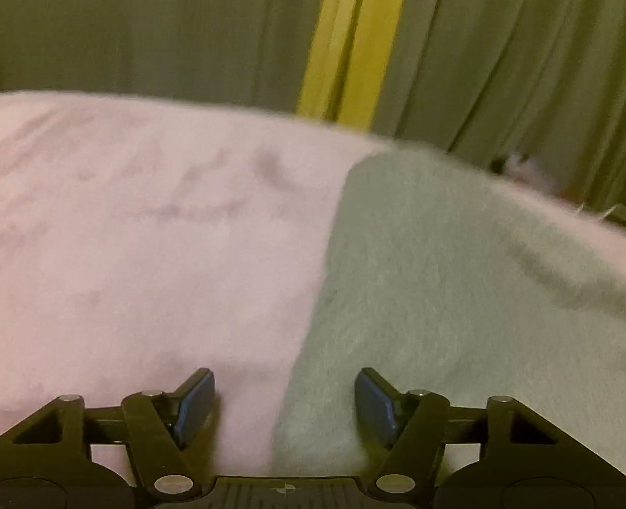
Q: How far is it from the yellow strip located at (347, 37) over to the spot at (83, 285)? (Unit: mm) No need to be exact. Reply in plain English. If something is missing from the image, reply "N/A".
A: Best guess: 1008 mm.
Q: Length of the straight line joining the spot at (177, 215) and the spot at (304, 496)? (Unit: mm) No need to be exact. Reply in plain English.
A: Just about 238 mm.
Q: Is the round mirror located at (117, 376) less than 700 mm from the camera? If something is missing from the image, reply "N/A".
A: N/A
Q: is there a pink blanket here
A: yes
